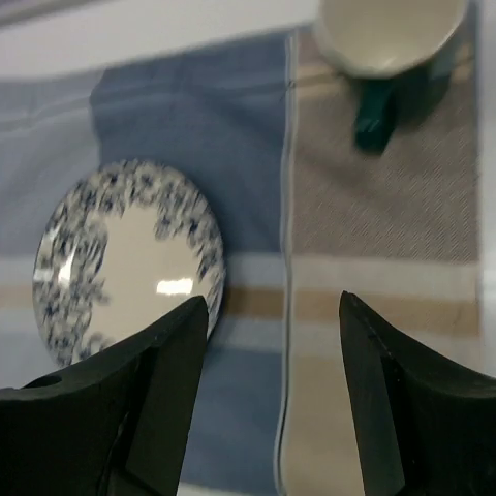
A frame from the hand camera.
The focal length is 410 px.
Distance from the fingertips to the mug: 16.6 centimeters.
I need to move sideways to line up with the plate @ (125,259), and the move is 14.8 centimeters left.
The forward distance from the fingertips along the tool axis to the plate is 16.2 centimeters.
